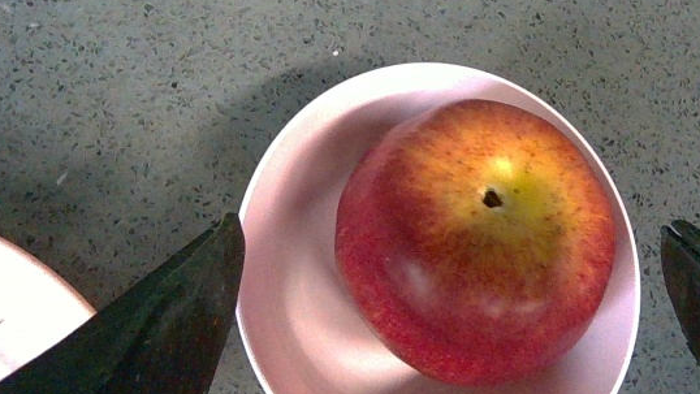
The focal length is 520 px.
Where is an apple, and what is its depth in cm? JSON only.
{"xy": [474, 236], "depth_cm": 11.9}
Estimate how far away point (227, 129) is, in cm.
19.0
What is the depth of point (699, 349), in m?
0.090
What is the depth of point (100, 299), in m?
0.162
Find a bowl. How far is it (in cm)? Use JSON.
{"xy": [324, 369], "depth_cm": 15.6}
